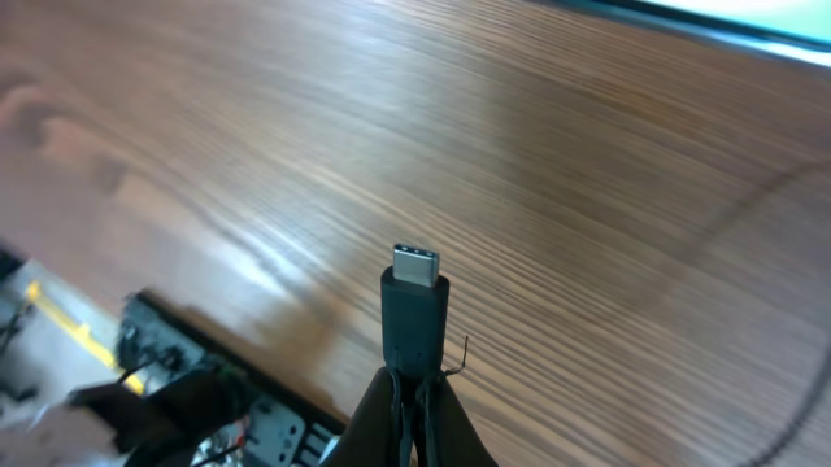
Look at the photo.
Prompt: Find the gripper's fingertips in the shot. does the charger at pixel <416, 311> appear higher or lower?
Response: higher

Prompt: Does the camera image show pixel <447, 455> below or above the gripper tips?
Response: below

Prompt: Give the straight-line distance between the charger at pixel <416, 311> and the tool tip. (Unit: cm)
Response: 2.7

